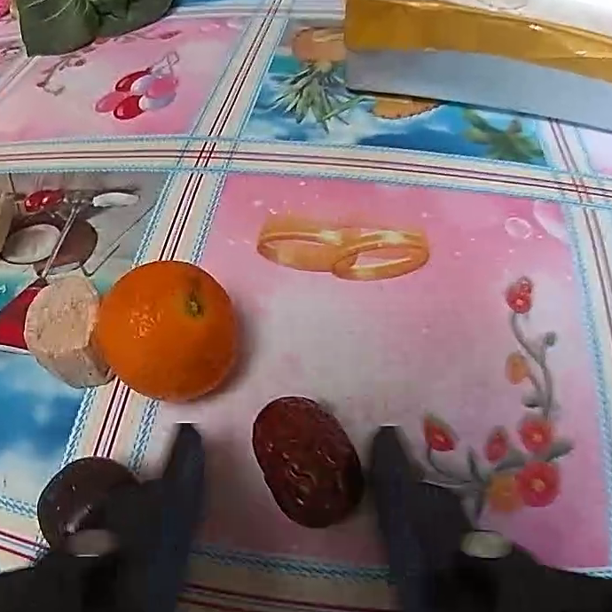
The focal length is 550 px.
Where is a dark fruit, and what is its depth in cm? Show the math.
Location: (307, 455)
Edge pixels: (281, 398), (334, 522)
Span in the image = sqrt((334 - 281)**2 + (522 - 398)**2) = 135 px
Real span ~ 3.1 cm
Depth = focal length * real span / span in the image = 550 * 3.1 / 135 = 12.6 cm
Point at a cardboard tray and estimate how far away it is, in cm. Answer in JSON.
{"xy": [420, 43], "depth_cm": 19.5}
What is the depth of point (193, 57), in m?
0.26
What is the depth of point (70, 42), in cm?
28.2
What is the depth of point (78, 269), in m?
0.17
